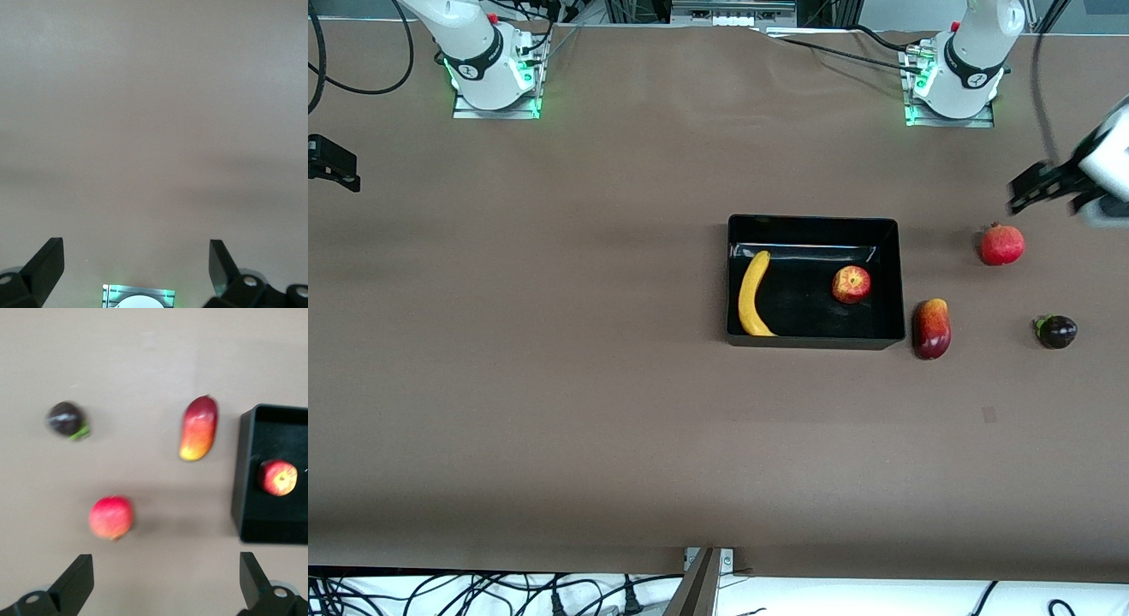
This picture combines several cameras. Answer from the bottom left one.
- How wide is the apple at (278, 477) from the gripper's point of view? Report lengths in cm. No need to be exact.
= 7
- Along the viewing direction, how far away is the box at (242, 481)? Report lengths in cm. No need to be exact.
= 44
- Between the apple at (278, 477) and the box at (242, 481), what's the distance? Report lengths in cm. No need to be exact.
= 7
